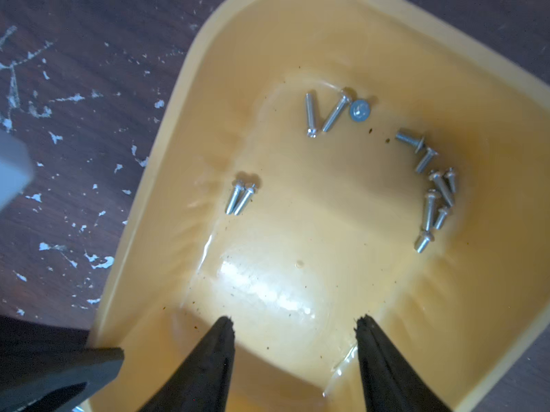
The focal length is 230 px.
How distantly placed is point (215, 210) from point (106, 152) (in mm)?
95

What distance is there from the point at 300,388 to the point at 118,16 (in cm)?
29.1

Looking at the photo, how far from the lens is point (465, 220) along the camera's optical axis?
13.4 centimetres

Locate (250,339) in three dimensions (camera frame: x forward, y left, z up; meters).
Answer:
(0.194, 0.020, -0.102)

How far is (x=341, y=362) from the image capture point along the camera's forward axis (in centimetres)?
18.3

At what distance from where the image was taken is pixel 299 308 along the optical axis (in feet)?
0.59

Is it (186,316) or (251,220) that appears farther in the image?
(186,316)

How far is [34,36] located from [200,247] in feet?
0.60

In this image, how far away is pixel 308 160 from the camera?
152 mm

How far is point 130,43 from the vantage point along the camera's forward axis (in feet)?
0.53

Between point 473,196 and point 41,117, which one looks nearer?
point 473,196

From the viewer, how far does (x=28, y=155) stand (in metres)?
0.20

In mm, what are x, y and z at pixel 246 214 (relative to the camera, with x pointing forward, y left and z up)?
(170, 20, -6)

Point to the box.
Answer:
(497, 303)

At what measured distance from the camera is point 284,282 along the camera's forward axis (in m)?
0.18

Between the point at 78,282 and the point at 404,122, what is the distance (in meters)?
0.29

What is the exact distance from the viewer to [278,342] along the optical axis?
0.19 meters

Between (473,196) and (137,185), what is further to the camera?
(137,185)
